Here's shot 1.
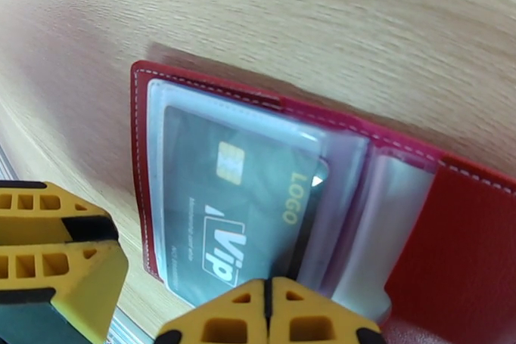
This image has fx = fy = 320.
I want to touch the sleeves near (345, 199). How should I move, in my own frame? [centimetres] Right 1.8 cm; up 3.3 cm; forward 0.5 cm.
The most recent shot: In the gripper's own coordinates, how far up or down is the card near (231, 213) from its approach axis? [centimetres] Up 1.9 cm.
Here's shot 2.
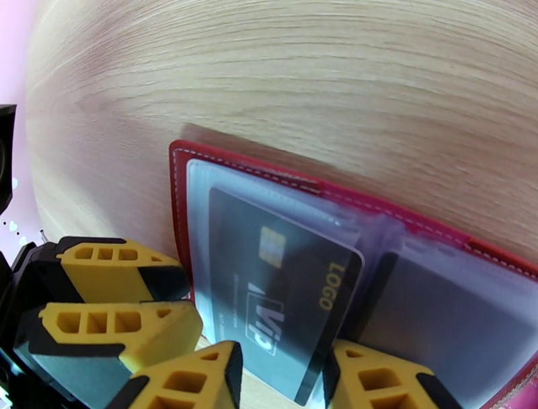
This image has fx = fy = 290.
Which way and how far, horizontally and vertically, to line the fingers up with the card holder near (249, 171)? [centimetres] Left 1.1 cm; up 5.6 cm.
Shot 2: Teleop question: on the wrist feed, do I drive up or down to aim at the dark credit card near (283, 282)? Up.
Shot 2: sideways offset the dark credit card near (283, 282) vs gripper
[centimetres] Left 0.1 cm.
